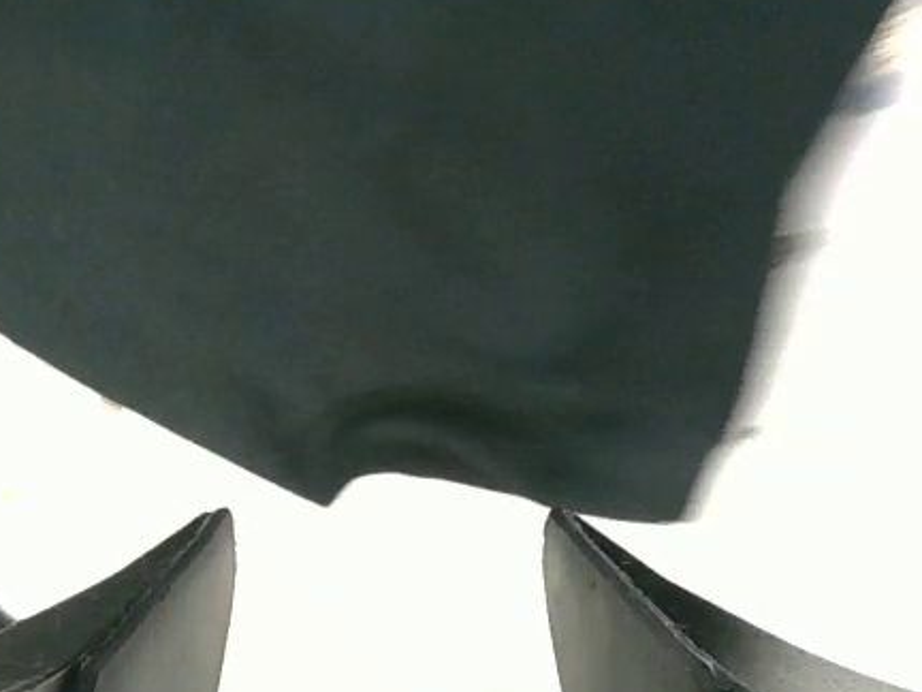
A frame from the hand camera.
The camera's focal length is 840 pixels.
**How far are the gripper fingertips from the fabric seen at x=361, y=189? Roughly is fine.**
0.07 m

